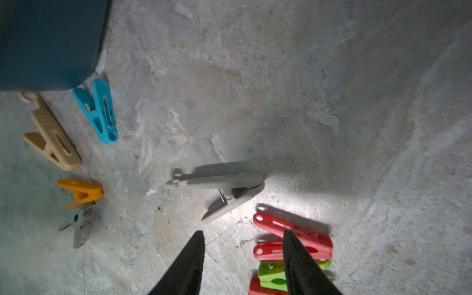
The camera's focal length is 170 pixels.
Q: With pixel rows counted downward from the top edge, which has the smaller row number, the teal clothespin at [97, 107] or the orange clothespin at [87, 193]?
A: the teal clothespin
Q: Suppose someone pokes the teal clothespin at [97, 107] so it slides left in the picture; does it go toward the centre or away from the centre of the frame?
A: away from the centre
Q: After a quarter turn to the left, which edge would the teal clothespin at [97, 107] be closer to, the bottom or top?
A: bottom
